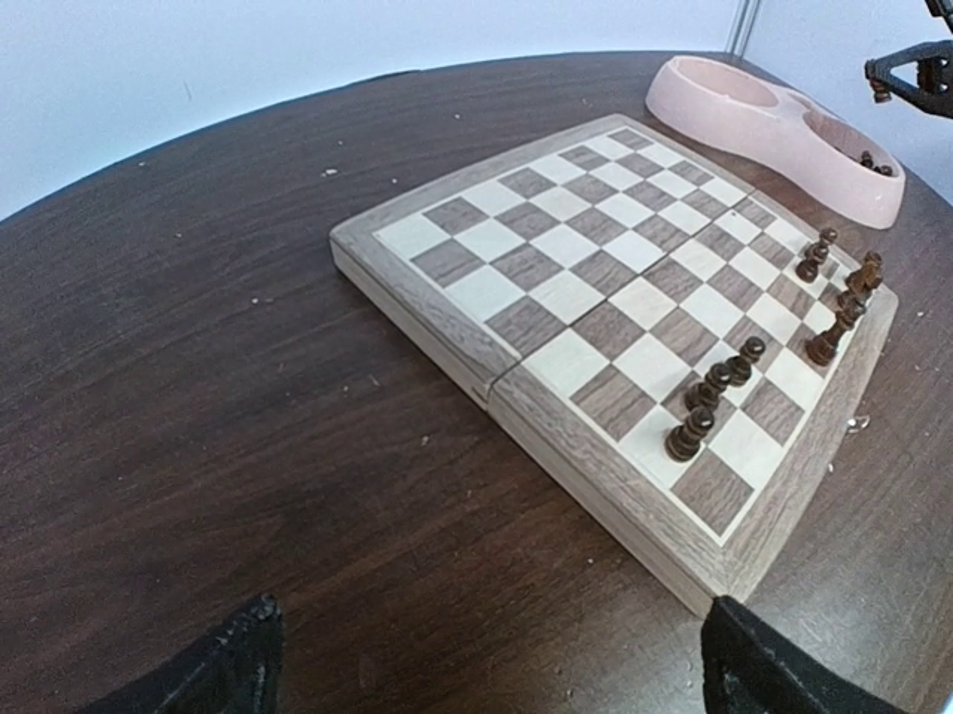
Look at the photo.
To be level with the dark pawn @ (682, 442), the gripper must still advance 10.6 cm.
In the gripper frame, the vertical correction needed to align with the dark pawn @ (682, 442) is 2.2 cm down.
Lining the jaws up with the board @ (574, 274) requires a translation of 4.2 cm to the right and 2.5 cm up.
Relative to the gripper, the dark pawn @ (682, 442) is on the right.
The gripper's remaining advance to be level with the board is 20.1 cm.
